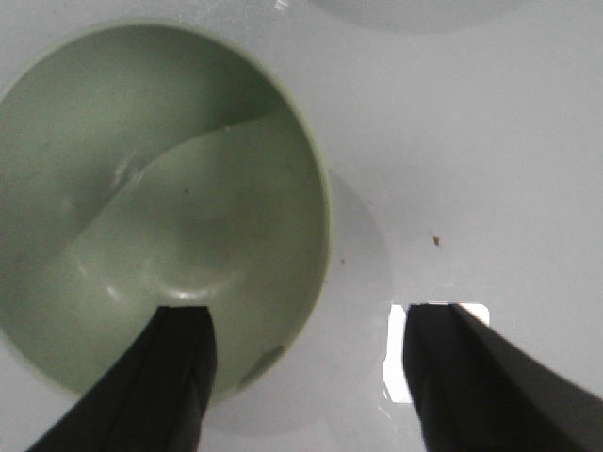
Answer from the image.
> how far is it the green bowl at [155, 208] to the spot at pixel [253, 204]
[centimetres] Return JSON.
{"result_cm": 4.8}
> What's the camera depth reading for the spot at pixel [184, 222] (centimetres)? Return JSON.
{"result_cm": 22.3}
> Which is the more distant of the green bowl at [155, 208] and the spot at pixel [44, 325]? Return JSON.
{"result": "green bowl at [155, 208]"}
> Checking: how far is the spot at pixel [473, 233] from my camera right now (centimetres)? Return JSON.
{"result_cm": 21.1}
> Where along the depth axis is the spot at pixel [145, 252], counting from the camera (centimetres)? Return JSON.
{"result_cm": 22.5}
